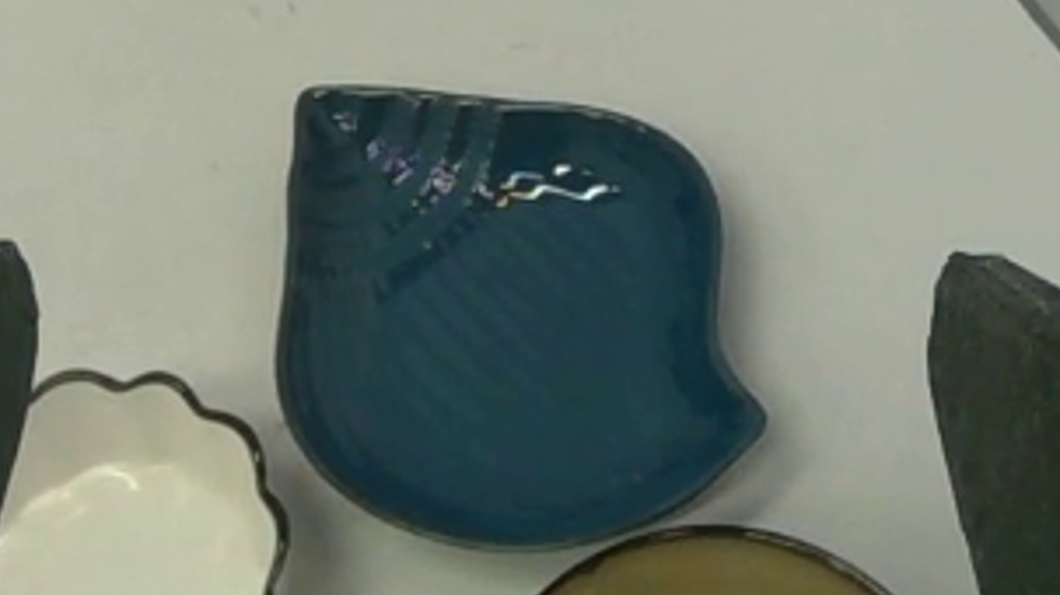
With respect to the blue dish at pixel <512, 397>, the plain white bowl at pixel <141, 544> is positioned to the left in the frame.
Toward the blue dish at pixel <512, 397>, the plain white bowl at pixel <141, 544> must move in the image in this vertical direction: up.
